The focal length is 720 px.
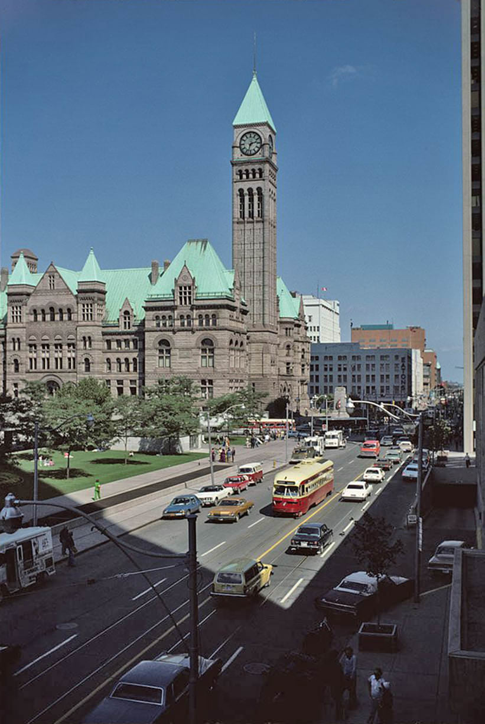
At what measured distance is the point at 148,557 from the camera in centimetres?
3328

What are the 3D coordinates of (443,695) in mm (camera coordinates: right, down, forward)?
(5169, 8541, 18578)

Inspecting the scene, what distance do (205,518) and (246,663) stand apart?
23.0 metres

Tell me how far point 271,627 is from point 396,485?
36.2 meters

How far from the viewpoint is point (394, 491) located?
55.2m

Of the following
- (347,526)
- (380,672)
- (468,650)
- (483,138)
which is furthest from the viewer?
(347,526)

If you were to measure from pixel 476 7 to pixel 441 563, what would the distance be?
40.8 metres

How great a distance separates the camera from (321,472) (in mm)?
47781

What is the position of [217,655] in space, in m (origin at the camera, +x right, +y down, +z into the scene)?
(-0.74, 8.74, 21.61)

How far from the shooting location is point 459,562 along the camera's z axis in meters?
18.8

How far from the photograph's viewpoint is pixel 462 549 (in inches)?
794

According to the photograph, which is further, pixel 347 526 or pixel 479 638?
pixel 347 526

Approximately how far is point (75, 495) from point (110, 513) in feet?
21.9

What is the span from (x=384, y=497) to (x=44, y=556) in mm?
29044

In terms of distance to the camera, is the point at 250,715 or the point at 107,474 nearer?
the point at 250,715

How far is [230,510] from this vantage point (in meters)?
42.4

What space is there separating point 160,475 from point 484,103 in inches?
1591

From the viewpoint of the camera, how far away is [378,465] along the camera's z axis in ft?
220

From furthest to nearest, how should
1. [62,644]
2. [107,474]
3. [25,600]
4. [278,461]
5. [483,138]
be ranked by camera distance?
[278,461] → [107,474] → [483,138] → [25,600] → [62,644]

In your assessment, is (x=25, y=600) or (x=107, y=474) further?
(x=107, y=474)

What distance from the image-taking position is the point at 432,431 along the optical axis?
6888 cm

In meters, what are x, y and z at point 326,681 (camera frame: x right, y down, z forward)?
(2.22, 8.36, 19.00)

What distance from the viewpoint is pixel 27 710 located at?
59.5 feet
